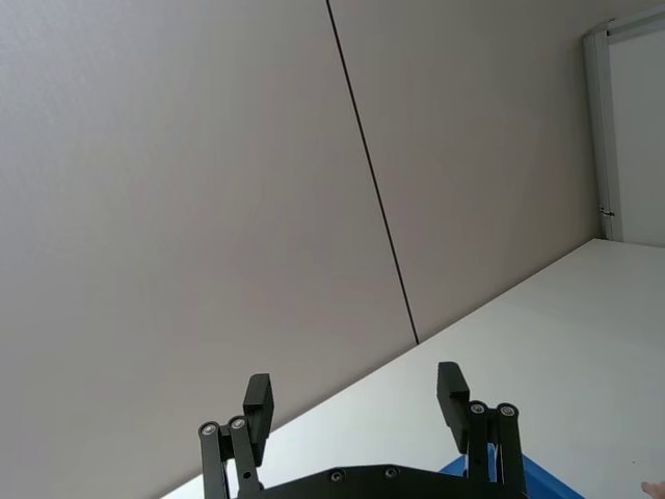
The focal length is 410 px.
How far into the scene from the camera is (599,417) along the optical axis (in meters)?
0.403

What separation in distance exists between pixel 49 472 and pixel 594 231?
2.951 ft

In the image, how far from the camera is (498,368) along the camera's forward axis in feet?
1.672

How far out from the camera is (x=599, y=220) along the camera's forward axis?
767 millimetres

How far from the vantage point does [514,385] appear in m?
0.476

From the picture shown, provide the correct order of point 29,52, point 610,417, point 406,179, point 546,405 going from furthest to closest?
point 406,179
point 546,405
point 610,417
point 29,52

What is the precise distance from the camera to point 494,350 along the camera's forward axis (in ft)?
1.784

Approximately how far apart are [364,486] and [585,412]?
39.5 centimetres

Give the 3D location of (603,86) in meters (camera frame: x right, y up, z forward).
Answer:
(0.436, 0.254, 0.657)

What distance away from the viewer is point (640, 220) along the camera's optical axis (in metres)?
0.680

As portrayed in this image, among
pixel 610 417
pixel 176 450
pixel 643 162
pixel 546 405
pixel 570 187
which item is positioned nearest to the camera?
pixel 610 417

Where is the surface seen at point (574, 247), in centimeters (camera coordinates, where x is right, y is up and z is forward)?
(44.1, -0.8, 74.8)

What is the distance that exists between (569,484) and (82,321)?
482mm

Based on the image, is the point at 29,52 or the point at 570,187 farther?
the point at 570,187

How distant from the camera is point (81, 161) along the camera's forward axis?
39.4 cm

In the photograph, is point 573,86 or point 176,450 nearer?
point 176,450

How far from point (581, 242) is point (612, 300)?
212 millimetres

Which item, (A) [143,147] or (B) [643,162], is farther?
(B) [643,162]

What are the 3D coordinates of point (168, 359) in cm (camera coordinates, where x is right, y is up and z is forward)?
(-18.6, -13.0, 45.9)

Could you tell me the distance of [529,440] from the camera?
0.401m

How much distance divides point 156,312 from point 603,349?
0.522 meters

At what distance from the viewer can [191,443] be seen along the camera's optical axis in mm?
483

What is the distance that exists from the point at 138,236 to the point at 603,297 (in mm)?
620
